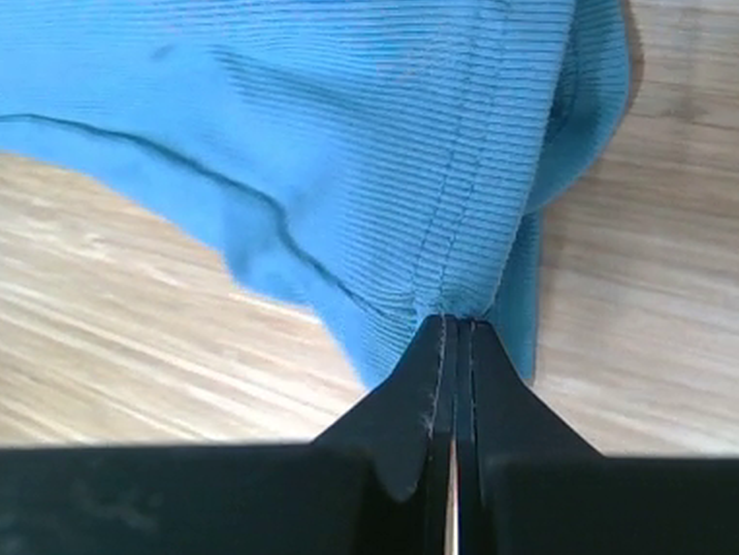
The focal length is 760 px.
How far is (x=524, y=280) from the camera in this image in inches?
6.79

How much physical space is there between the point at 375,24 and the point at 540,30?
33mm

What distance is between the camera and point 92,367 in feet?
1.062

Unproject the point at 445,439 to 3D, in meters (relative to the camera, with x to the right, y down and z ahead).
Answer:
(0.009, 0.018, 0.085)

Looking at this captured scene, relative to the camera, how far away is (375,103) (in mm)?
153

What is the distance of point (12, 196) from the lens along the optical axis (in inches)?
12.12

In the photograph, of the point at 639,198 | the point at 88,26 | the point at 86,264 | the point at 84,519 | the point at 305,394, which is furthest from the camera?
the point at 86,264

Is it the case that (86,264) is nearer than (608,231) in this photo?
No

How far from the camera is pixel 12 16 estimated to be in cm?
19.8

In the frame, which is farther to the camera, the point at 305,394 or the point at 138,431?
the point at 138,431

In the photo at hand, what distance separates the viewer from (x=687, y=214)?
15.7 cm

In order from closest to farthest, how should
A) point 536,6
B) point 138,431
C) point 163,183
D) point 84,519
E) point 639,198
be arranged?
point 84,519
point 536,6
point 639,198
point 163,183
point 138,431

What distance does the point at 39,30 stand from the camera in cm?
19.6

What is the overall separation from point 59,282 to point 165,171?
4.73 inches

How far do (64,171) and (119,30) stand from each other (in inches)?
4.45

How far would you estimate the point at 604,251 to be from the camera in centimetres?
17.2

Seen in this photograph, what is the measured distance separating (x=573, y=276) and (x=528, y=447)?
0.345 ft

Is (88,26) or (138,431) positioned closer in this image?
(88,26)

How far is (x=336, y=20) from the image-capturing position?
0.495ft

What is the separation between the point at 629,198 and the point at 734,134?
27 millimetres

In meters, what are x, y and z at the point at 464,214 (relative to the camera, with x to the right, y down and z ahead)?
(0.018, -0.012, 0.141)

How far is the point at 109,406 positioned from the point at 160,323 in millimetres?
64

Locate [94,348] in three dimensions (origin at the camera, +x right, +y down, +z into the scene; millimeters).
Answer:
(-107, 27, 317)
